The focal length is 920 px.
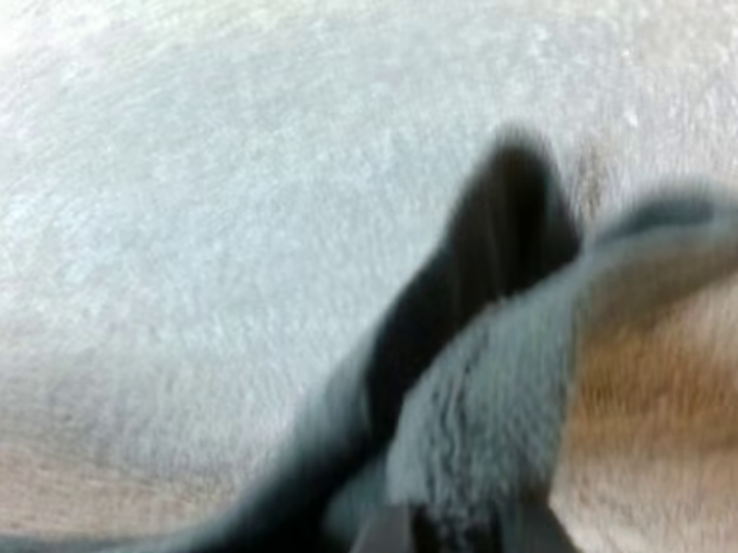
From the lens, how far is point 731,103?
28.9 cm

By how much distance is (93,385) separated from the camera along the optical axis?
0.39 m

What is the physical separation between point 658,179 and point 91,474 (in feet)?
0.82

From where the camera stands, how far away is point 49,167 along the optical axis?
0.41 metres

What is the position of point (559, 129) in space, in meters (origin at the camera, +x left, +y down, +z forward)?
(-0.065, -0.050, 0.312)

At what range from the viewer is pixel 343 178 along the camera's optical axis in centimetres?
34.7

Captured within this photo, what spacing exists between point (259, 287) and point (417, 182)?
7.5 cm

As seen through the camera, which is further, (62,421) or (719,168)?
(62,421)

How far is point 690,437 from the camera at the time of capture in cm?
27.4

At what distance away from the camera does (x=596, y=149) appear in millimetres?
305

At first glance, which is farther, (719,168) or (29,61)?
(29,61)

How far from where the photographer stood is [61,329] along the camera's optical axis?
1.315 feet

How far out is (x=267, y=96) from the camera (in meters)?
0.37

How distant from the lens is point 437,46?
0.34 metres

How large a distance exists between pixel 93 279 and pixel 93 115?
71 millimetres

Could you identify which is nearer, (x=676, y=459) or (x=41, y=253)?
(x=676, y=459)

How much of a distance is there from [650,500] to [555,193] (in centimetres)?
10.2

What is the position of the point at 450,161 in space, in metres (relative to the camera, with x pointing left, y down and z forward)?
(-0.029, -0.041, 0.328)

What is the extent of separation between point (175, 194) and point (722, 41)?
0.705ft

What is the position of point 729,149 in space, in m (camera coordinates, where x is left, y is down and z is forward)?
(-0.113, -0.040, 0.286)

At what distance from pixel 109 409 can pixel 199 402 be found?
4.5 centimetres
